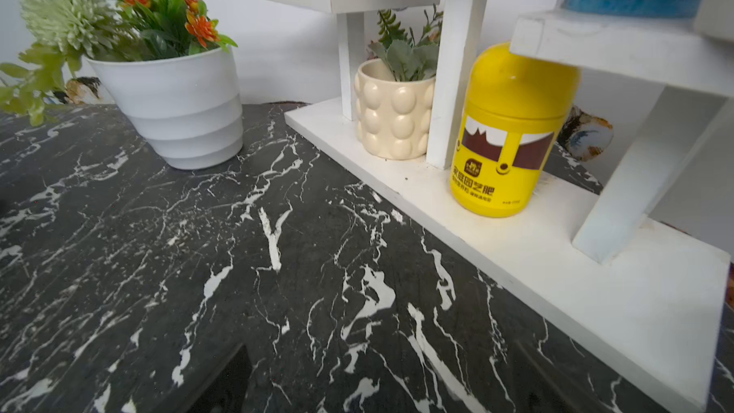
Query: How far do the arm's fingertips sit from the white flower pot at (185, 113)?
A. 11.8in B. 17.3in
Result: A.
Query: Please estimate the fingertips' distance from the cream pot at (392, 118).
A. 9.0in B. 33.3in C. 17.3in
Result: A.
Query: how far to strafe and how far to raise or lower to aim at the yellow bottle at (505, 130)
A. left: 3.4in / up: 1.7in B. right: 3.4in / up: 1.7in C. left: 3.4in / down: 1.7in D. right: 3.4in / down: 1.7in
Result: B.
